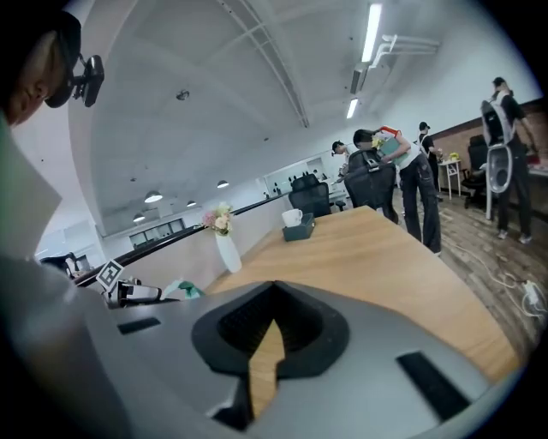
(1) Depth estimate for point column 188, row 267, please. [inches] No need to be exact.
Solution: 17
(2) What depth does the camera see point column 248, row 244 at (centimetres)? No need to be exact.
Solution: 81
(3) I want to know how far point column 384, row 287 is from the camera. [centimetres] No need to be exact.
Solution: 22
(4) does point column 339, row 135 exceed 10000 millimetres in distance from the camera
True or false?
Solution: False.
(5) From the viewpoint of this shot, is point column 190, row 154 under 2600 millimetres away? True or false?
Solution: False.
